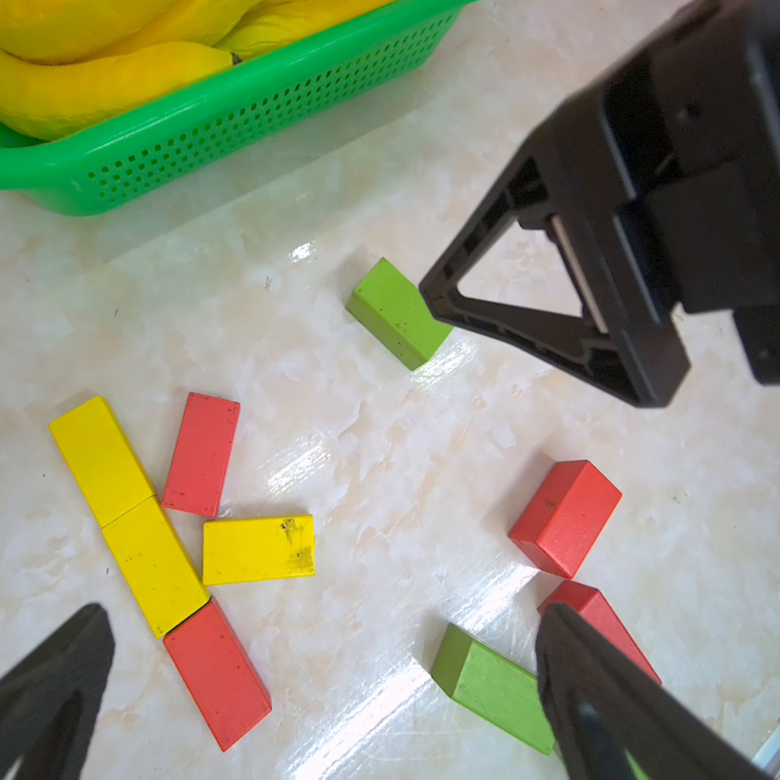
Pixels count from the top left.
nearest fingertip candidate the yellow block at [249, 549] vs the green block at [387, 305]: yellow block
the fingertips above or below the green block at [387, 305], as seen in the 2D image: below
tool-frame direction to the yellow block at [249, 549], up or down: down
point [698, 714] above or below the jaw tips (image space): below
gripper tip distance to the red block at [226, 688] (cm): 17
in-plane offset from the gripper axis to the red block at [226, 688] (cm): 5 left, 15 down
